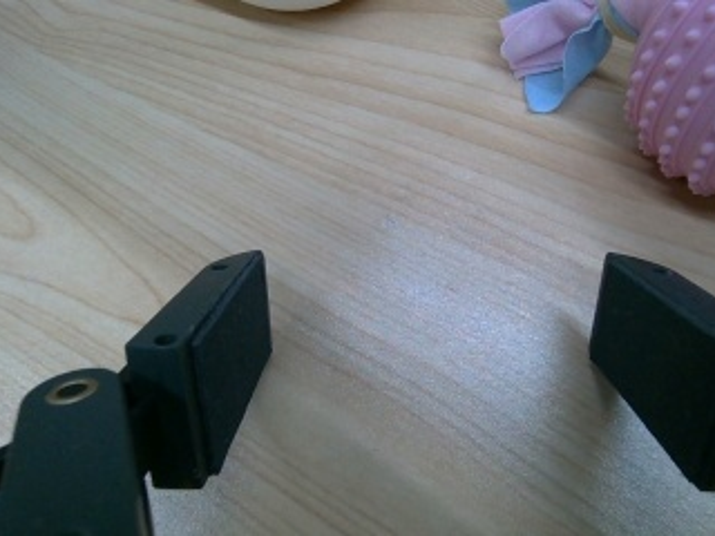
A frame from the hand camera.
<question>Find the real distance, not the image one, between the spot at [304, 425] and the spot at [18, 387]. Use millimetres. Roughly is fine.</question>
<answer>60 mm</answer>
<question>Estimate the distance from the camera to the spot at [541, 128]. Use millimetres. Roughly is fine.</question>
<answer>130 mm</answer>
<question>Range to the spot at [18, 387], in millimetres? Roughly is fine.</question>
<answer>105 mm</answer>
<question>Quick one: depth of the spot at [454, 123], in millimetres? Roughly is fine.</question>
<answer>133 mm</answer>
